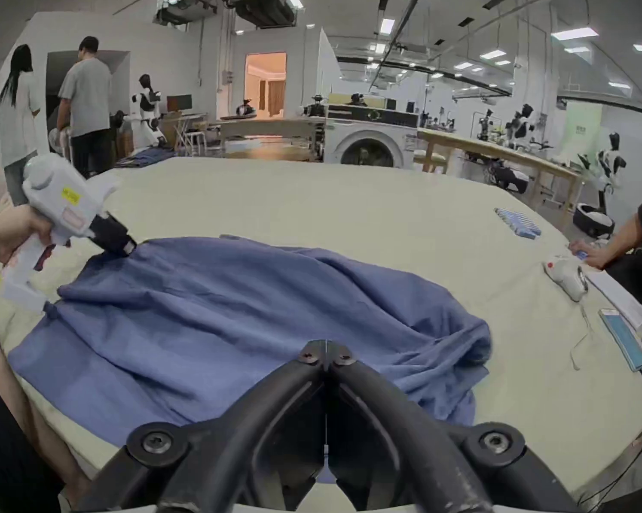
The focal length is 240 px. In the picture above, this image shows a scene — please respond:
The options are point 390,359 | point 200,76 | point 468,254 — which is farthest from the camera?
point 200,76

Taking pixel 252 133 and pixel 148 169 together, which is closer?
pixel 148 169

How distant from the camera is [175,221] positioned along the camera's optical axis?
1.542 feet

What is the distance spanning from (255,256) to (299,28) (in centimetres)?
680.5

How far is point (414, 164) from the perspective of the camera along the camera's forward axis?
1506 millimetres

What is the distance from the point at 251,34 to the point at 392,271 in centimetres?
716.5

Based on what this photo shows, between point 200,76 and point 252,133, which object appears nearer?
point 252,133

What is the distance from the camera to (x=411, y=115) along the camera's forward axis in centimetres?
126.3

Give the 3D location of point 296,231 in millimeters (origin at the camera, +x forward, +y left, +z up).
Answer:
(466, 47, 48)

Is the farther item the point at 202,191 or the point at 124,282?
the point at 202,191

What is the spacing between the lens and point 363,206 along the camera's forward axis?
1.951 ft

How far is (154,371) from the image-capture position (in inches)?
7.64

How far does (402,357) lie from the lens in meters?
0.22

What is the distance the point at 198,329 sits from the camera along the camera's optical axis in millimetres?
250

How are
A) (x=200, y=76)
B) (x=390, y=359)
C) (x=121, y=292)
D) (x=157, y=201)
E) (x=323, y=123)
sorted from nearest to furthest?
1. (x=390, y=359)
2. (x=121, y=292)
3. (x=157, y=201)
4. (x=323, y=123)
5. (x=200, y=76)

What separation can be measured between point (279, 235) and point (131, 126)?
17.105 ft

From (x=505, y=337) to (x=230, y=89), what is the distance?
7101mm

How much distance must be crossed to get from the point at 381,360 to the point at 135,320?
0.29m

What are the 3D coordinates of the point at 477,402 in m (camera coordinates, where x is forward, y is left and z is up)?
(0.186, -0.155, -0.152)

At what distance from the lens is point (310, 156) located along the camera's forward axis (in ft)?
5.74

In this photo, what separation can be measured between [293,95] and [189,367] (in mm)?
6554

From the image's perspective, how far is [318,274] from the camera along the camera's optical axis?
272mm

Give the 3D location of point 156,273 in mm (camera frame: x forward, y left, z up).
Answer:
(310, 244, -29)
